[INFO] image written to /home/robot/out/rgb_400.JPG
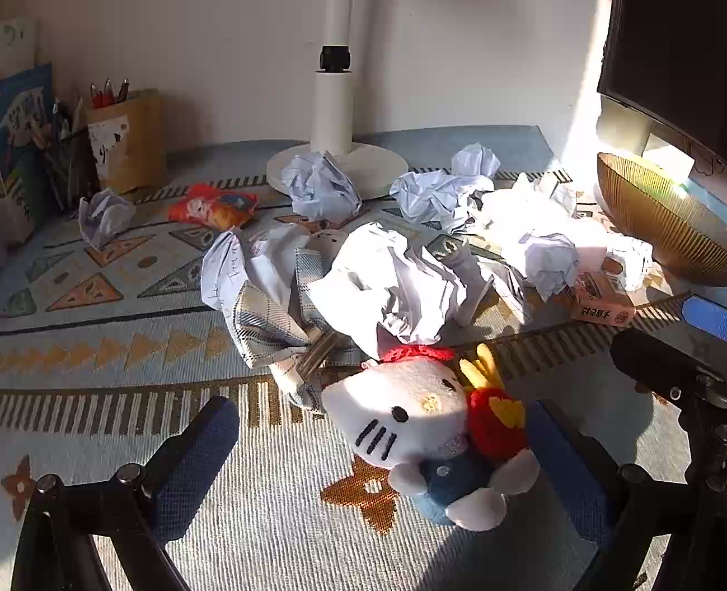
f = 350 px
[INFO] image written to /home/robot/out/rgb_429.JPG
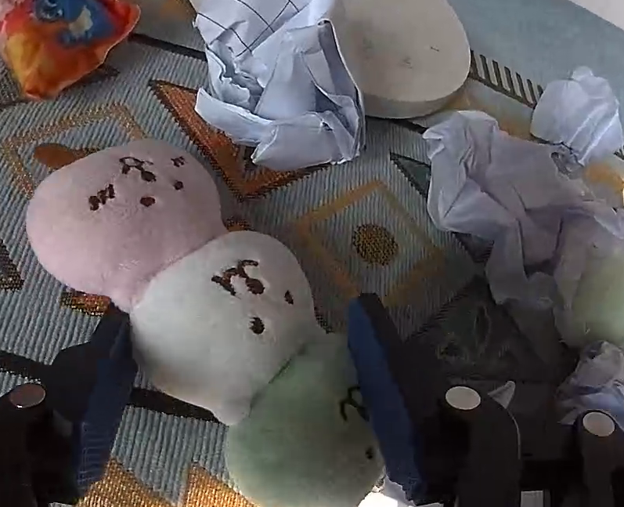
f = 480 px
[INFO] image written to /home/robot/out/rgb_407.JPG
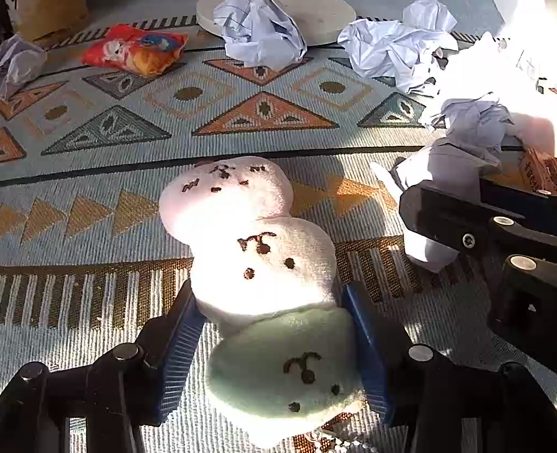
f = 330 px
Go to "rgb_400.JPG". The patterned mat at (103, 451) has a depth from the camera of 12.4 cm.
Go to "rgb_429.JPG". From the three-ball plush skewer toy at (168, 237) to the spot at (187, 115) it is 6.6 cm.
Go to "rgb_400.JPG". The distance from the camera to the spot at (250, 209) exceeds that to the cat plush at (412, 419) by 15.8 cm.
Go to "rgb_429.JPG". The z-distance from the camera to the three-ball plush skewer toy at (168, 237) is 11.0 cm.
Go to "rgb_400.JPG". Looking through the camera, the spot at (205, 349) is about 18.0 cm away.
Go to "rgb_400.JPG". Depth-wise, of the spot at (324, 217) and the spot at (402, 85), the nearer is the spot at (324, 217).
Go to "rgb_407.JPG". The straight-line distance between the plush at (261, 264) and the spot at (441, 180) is 8.7 cm.
